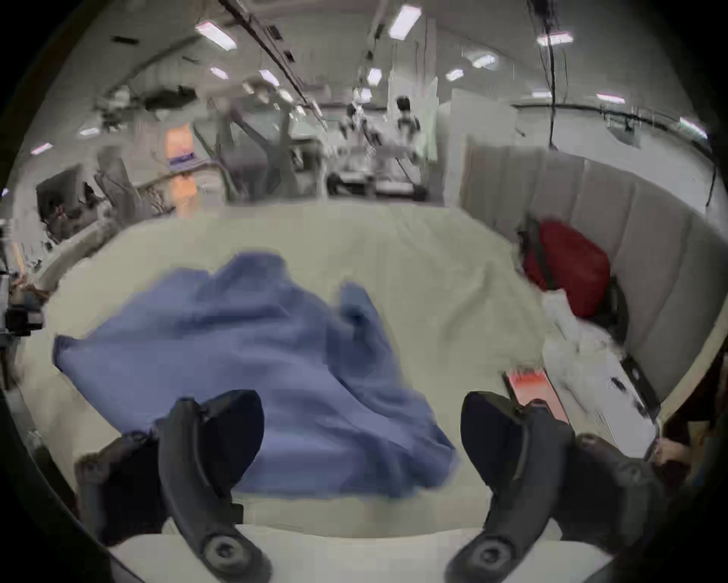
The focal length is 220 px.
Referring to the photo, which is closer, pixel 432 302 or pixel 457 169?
pixel 432 302

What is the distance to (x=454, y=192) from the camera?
8.680 feet

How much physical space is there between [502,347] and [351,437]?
250 millimetres

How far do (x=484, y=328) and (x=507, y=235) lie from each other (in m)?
0.54

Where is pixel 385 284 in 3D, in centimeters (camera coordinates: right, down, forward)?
(3.9, -1.4, 38.7)

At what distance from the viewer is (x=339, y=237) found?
0.56m

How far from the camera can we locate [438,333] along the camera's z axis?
29.4 cm

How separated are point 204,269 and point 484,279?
61.7 cm

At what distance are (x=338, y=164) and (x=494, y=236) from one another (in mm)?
3414

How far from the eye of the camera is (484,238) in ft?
2.11

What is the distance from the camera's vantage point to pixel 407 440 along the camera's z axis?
0.16 metres

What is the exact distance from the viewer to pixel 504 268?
1.541 ft

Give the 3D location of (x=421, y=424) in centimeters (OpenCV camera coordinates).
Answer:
(5.5, 12.7, 17.7)

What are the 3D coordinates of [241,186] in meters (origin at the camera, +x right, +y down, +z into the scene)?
(-0.593, -0.511, 0.858)

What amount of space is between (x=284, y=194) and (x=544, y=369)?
118.5cm

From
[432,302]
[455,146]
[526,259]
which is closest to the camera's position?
[432,302]

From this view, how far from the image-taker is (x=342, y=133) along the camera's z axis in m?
2.91

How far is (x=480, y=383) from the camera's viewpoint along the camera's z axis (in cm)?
22.8

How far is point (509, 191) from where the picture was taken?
0.60 metres

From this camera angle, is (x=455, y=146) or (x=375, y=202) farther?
(x=455, y=146)

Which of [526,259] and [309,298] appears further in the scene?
[526,259]

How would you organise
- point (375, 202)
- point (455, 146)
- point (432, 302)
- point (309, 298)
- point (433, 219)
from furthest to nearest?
point (455, 146)
point (375, 202)
point (433, 219)
point (432, 302)
point (309, 298)

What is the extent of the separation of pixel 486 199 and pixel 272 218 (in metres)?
0.83
